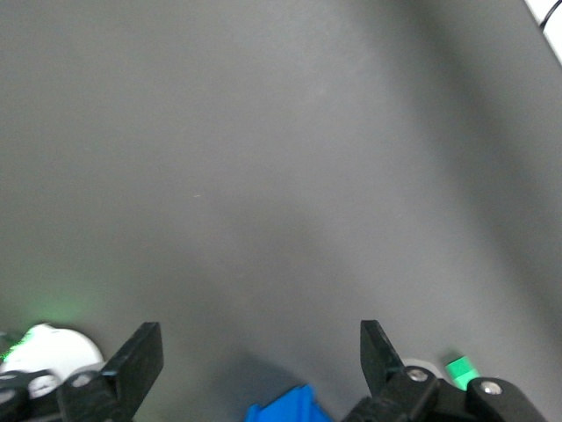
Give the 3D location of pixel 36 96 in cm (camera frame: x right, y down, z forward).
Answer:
(-42.3, -20.3, 57.7)

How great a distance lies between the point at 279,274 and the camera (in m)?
0.601

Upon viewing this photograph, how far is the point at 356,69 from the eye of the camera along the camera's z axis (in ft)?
1.670

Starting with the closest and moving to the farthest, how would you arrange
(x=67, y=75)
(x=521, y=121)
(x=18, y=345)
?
(x=521, y=121) < (x=67, y=75) < (x=18, y=345)

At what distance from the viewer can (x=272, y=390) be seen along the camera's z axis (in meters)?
0.660

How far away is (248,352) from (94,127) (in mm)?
489

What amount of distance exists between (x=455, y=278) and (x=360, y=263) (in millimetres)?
159

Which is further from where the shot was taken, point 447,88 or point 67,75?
point 67,75

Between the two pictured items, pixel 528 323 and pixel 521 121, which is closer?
pixel 521 121

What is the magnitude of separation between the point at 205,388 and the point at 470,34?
30.06 inches

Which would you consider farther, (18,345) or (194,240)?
(18,345)

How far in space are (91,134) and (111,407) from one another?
603mm

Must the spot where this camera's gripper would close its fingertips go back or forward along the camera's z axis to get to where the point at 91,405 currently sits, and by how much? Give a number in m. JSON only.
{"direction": "back", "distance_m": 0.075}

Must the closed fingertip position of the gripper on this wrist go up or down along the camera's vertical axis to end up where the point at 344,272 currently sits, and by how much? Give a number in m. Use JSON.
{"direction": "down", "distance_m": 0.038}

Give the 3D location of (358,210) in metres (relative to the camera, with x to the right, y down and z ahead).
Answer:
(0.123, -0.007, 0.559)

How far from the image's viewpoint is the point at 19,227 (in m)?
0.642

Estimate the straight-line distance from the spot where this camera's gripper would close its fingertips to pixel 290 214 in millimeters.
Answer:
415

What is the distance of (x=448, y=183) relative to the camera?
1.748 feet

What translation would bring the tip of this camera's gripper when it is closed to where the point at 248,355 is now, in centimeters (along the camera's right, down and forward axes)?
(-5.8, 20.7, 48.4)

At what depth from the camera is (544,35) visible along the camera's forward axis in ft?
1.542

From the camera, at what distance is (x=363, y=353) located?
0.145 metres

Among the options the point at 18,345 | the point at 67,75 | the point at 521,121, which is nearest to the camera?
the point at 521,121

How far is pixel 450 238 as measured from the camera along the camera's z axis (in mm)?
552

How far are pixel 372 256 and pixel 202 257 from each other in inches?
11.75

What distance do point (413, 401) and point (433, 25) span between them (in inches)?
21.17

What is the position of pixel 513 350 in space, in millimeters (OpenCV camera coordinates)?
(398, 235, 584)

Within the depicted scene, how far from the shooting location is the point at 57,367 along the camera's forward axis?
0.619 metres
